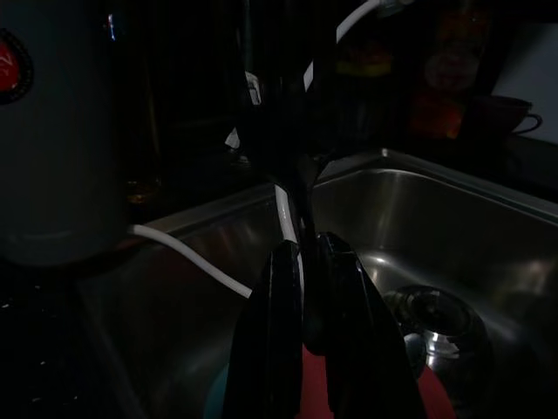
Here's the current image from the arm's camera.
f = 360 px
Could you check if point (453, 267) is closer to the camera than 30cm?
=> no
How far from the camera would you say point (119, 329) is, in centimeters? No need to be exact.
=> 30cm
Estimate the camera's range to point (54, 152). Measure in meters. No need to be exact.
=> 0.25m
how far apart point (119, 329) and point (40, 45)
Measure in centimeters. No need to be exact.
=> 22cm
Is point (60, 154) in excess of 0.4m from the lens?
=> no
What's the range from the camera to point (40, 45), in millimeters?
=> 217mm
